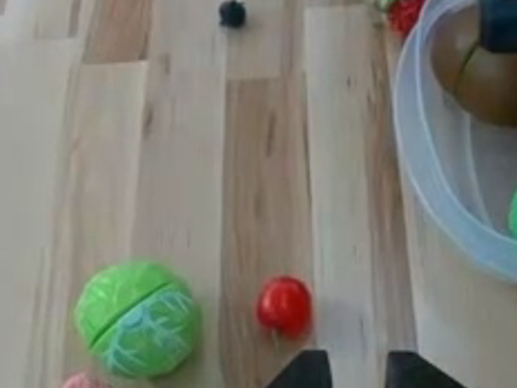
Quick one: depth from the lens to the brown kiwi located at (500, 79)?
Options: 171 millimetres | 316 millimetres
316 millimetres
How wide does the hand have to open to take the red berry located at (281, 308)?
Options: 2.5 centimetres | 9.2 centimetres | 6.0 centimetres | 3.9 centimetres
2.5 centimetres
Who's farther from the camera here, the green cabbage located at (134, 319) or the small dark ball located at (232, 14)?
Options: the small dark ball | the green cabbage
the small dark ball
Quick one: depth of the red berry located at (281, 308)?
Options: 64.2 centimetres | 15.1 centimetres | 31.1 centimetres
31.1 centimetres
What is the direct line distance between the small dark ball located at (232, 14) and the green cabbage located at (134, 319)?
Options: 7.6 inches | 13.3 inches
7.6 inches
